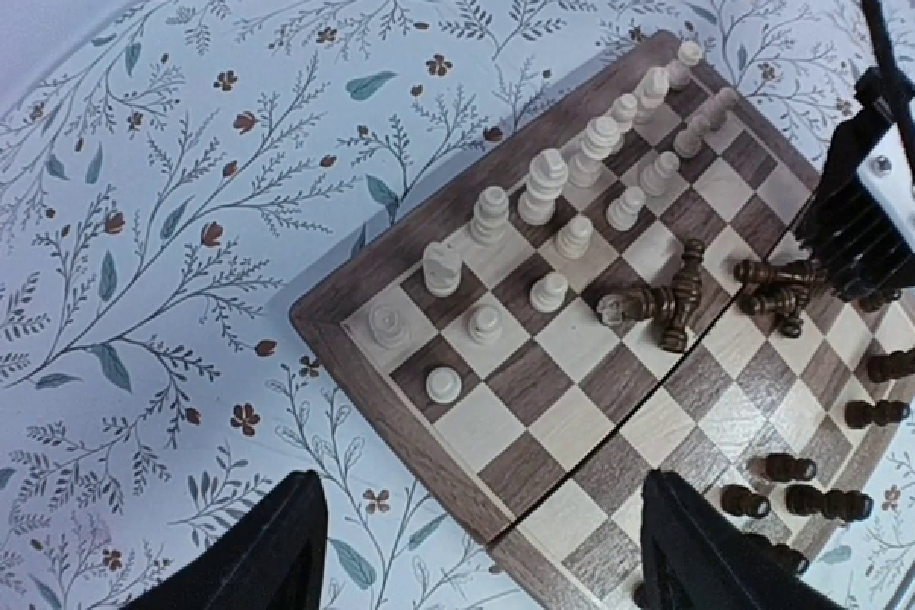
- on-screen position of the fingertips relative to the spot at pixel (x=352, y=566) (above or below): Above
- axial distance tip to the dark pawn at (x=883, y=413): 82 mm
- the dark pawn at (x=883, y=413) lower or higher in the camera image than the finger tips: Higher
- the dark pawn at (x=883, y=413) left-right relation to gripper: Right
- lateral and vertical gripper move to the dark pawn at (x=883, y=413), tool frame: Right by 207 mm, then down by 82 mm
